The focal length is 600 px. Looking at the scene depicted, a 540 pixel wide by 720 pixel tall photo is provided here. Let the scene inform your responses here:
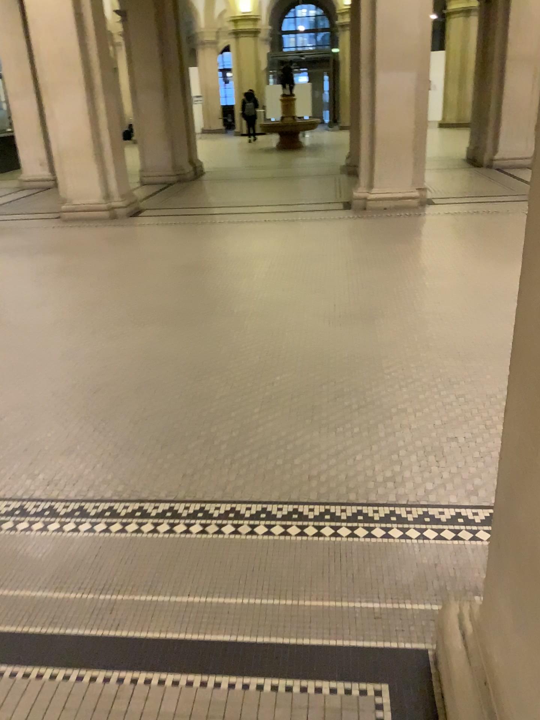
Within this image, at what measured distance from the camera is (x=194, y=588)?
6.56ft

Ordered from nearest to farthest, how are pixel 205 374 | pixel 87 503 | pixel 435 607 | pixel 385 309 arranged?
pixel 435 607 < pixel 87 503 < pixel 205 374 < pixel 385 309

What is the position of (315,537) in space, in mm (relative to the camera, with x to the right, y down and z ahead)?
(170, 681, 2203)

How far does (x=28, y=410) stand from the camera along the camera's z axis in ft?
10.6

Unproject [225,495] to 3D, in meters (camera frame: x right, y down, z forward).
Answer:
(-0.18, 0.59, 2.46)

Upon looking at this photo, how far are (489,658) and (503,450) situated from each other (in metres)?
0.46

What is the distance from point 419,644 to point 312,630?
32cm

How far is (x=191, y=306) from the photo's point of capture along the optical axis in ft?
15.4

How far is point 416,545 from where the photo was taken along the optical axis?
213 centimetres

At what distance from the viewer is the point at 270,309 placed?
4.53m

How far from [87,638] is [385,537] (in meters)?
1.06

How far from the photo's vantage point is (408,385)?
130 inches

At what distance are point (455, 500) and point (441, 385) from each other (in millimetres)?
1048

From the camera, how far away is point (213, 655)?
1745 mm

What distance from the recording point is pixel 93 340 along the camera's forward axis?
418 centimetres

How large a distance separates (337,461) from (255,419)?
56cm

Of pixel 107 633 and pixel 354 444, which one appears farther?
pixel 354 444

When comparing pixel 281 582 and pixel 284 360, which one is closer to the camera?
pixel 281 582

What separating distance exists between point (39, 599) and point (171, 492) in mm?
671

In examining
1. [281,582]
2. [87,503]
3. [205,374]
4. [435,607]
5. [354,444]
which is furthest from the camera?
[205,374]

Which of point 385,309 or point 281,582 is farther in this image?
point 385,309

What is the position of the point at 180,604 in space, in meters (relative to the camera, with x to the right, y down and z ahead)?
(-0.29, 0.82, 1.93)

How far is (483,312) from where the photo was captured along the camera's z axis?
4266 mm
